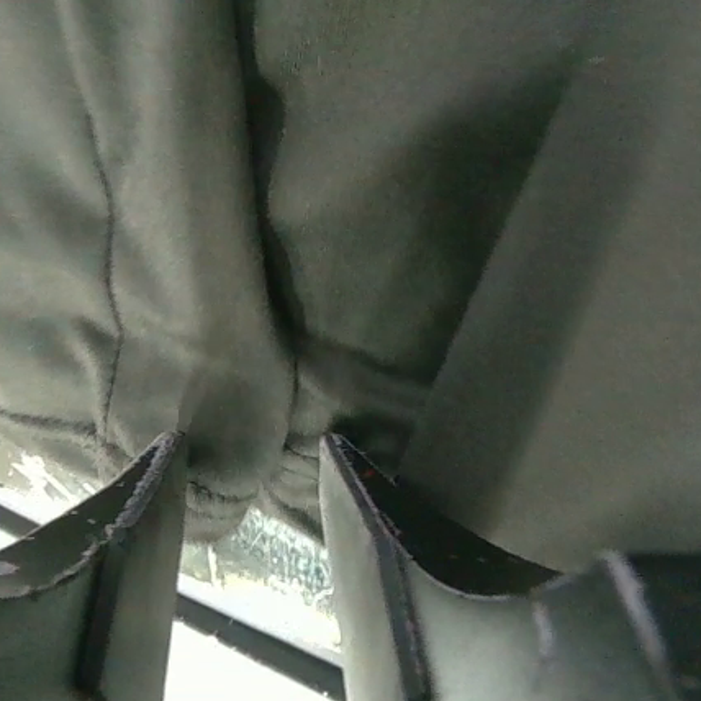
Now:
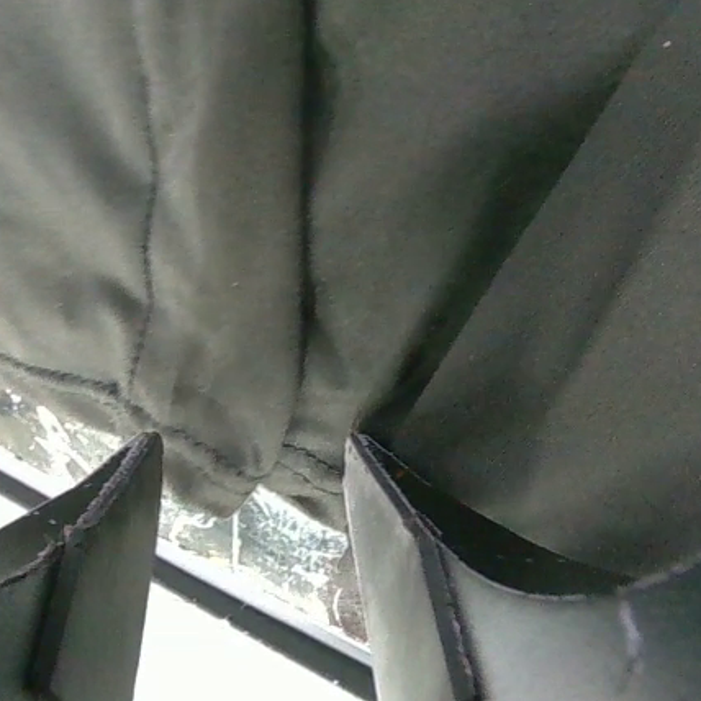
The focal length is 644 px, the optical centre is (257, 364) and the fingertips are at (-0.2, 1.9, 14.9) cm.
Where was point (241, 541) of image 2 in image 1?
[229, 561]
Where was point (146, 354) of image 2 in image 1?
[118, 388]
